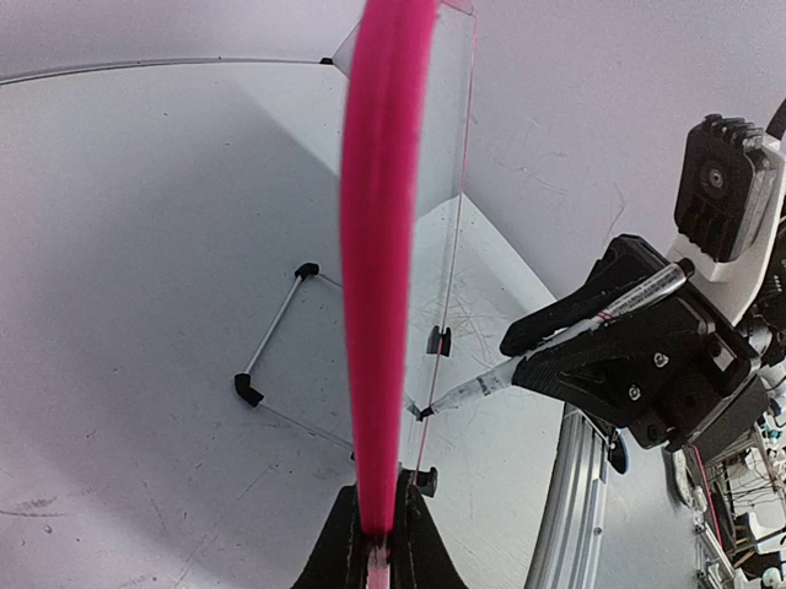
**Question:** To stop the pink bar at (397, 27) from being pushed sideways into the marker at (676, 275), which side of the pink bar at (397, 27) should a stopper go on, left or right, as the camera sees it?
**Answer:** right

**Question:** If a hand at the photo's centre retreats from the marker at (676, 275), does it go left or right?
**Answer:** left

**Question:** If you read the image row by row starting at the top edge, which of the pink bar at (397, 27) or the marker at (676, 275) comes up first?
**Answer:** the pink bar

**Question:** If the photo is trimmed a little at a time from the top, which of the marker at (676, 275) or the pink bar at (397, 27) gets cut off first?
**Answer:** the pink bar

